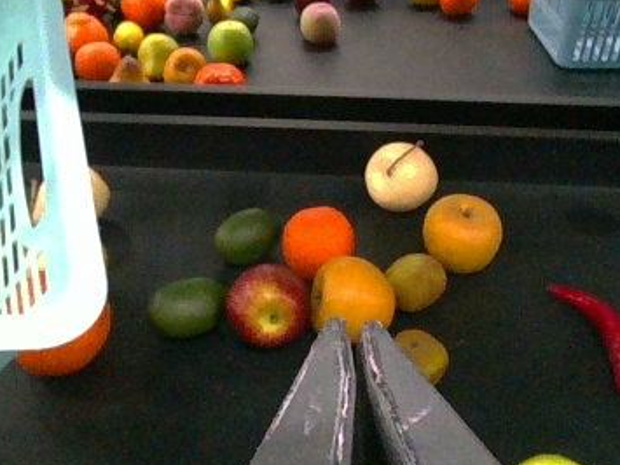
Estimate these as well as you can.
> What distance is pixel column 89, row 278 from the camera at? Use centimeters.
Approx. 32.9 cm.
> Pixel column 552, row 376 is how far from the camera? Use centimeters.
Approx. 66.9 cm.
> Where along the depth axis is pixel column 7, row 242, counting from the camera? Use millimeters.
Approx. 417 mm.
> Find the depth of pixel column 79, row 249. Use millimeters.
Approx. 338 mm.
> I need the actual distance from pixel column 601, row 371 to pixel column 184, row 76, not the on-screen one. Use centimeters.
Approx. 81.2 cm.
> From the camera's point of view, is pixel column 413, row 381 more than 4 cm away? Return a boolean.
True
